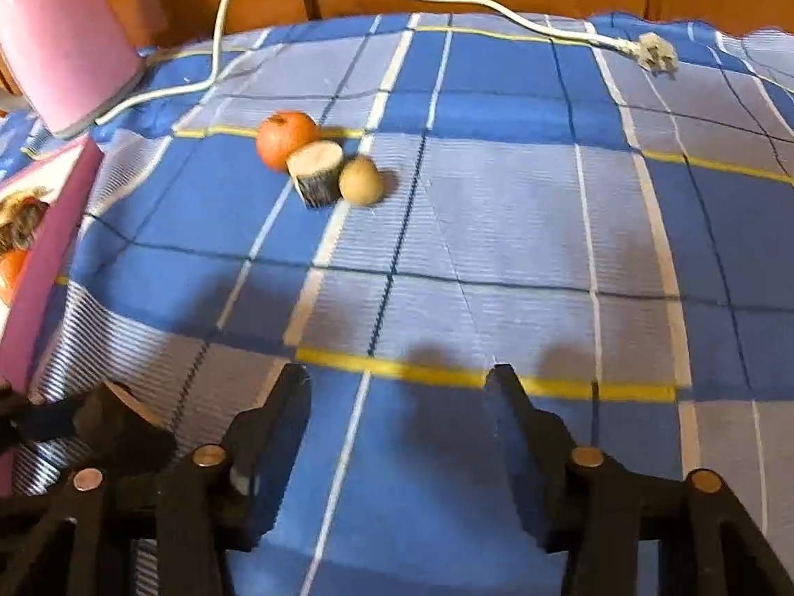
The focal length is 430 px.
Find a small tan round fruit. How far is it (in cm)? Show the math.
Pixel: (361, 183)
Edge pixels: (348, 162), (370, 204)
Apparent span = sqrt((370 - 348)^2 + (204 - 162)^2) = 47 px
Physical span: about 2.5 cm
Distance = focal length * physical span / apparent span = 430 * 2.5 / 47 = 22.9 cm
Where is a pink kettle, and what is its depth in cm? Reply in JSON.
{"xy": [65, 48], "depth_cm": 29.3}
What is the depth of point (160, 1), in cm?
41.9
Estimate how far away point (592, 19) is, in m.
0.351
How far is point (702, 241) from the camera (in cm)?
18.0
